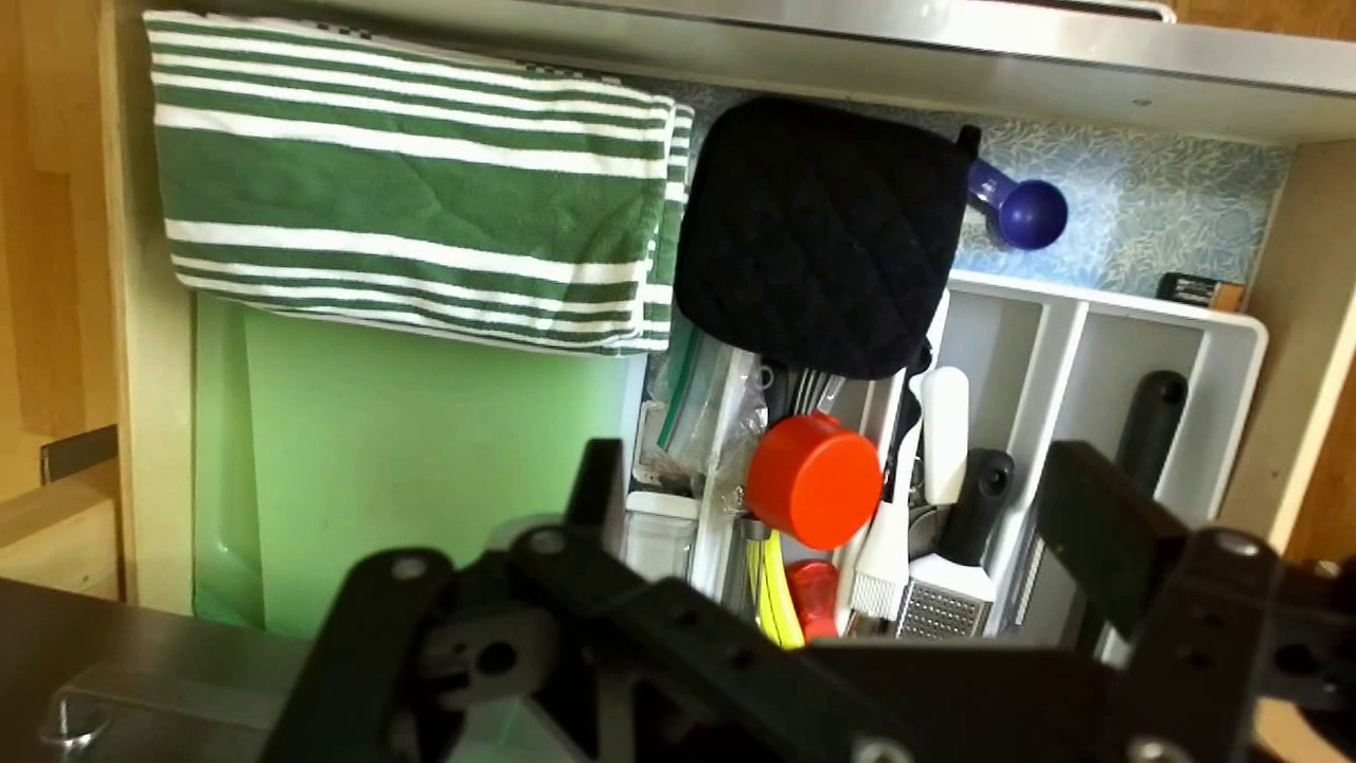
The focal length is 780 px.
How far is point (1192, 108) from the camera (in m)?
0.40
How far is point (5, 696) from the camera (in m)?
0.38
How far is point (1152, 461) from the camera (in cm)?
53.2
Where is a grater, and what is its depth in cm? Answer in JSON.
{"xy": [945, 607], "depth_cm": 59.2}
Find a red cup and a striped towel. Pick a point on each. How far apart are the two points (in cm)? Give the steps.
Red cup: at (813, 482), depth ~ 51.8 cm
Striped towel: at (412, 201), depth ~ 48.0 cm
Difference in the image plane ~ 31.0 cm
Depth difference = 51.8 - 48.0 = 3.8 cm
Total distance = sqrt(difference in the image plane**2 + depth difference**2) = sqrt(31.0**2 + 3.8**2) = 31.2 cm
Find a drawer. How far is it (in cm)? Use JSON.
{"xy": [1307, 329], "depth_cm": 44.4}
